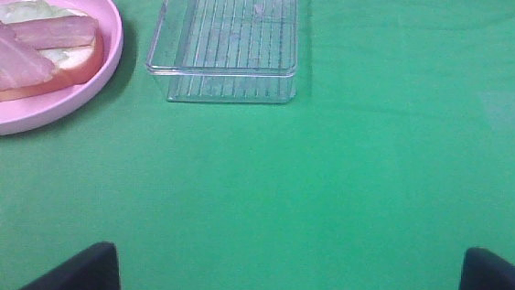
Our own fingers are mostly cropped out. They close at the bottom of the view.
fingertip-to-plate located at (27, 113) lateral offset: 8 in to the left
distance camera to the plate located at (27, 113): 15 in
